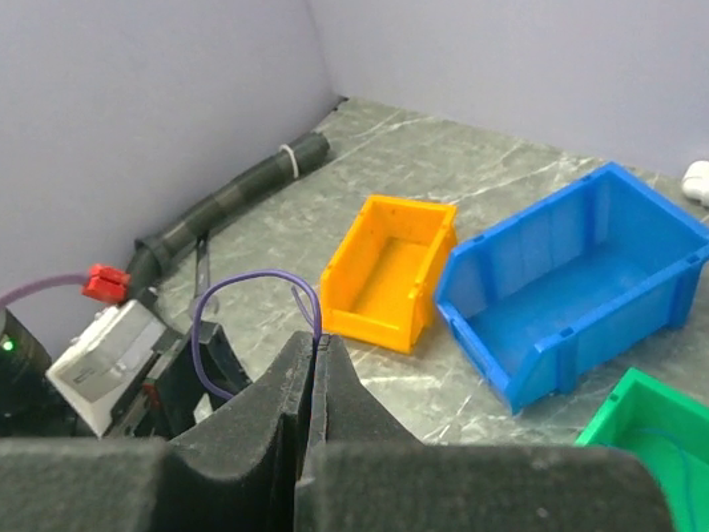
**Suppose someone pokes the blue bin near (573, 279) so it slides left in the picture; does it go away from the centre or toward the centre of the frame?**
toward the centre

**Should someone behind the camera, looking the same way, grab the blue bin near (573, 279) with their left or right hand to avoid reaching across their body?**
right

